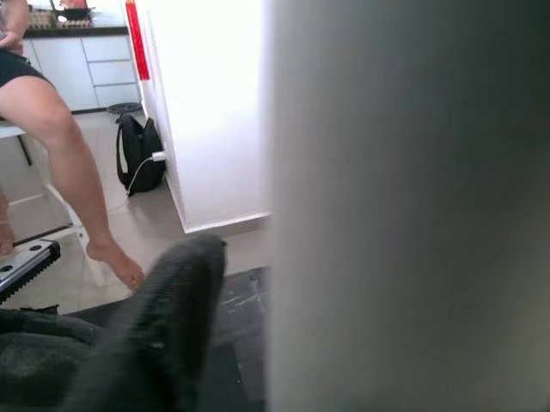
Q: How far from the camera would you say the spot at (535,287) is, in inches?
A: It's about 1.6 in away.
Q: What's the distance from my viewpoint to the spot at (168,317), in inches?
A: About 2.7 in from the camera.
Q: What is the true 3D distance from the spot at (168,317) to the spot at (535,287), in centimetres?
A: 6.1 cm
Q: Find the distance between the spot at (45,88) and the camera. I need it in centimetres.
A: The depth is 86.9 cm.
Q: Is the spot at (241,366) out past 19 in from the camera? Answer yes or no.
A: No
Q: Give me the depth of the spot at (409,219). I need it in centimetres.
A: It's about 4.0 cm away.
